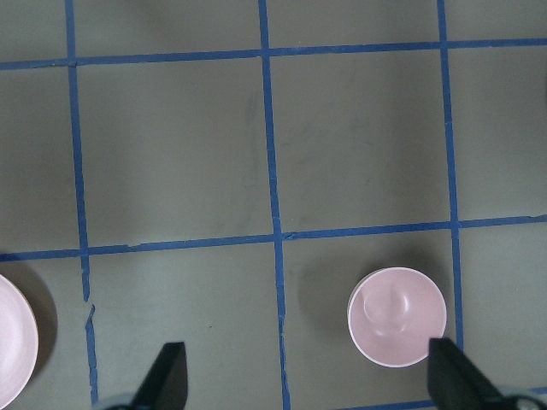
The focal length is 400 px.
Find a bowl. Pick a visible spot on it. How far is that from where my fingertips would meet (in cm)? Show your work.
Where the fingertips would meet: pixel (304, 349), depth ≈ 16.0 cm
Bowl: pixel (396, 307), depth ≈ 52.0 cm
Ahead = object depth - fingertip depth = 52.0 - 16.0 = 36.0 cm
Right of the fingertips ≈ 14.7 cm
Down from the fingertips ≈ 7.4 cm
Straight-line distance = √(ahead² + right² + down²) = √(36.0² + 14.7² + 7.4²) = 39.6 cm
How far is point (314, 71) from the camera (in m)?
0.510
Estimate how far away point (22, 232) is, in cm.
49.0
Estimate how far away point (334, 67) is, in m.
0.511
